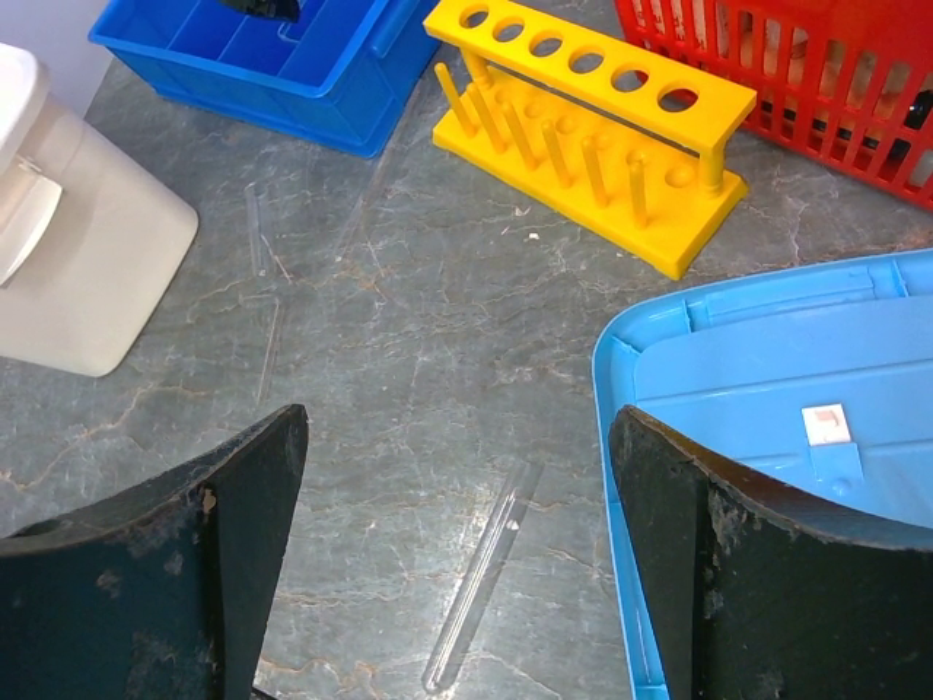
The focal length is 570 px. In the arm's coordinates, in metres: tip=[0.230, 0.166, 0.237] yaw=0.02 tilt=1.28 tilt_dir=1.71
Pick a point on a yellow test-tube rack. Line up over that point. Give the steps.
Yellow test-tube rack: pixel (656, 197)
Where the gripper would land: (595, 507)
Gap right in the image: about 0.062 m
Gap up in the image: about 0.196 m
Image right, in the arm's axes = (cos(yaw), sin(yaw)) = (cos(0.02), sin(0.02)) = (1.000, 0.020)
Image up, in the arm's axes = (-sin(yaw), cos(yaw)) = (-0.020, 1.000)
Move = gap right * image right + gap up * image up = 0.062 * (1.000, 0.020) + 0.196 * (-0.020, 1.000) = (0.058, 0.197) m
Goal = tip + move = (0.230, 0.166) + (0.058, 0.197) = (0.288, 0.363) m
Distance to move = sqrt(0.058^2 + 0.197^2) = 0.205 m
Lined up to begin with (within 0.02 m)? 0.205 >= 0.02, so no
